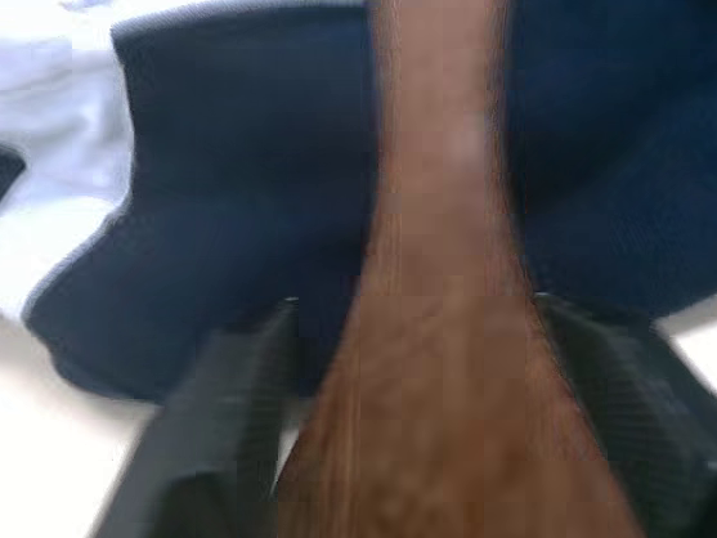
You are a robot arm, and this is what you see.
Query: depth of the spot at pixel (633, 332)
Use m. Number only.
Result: 0.073
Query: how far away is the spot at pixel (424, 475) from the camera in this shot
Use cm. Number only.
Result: 6.7
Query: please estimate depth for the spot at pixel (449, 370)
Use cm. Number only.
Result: 7.0
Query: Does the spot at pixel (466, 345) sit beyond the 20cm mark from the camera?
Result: no
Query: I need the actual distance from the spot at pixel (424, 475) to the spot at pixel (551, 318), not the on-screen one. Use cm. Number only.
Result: 3.5
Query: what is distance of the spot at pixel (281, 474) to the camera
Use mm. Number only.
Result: 76
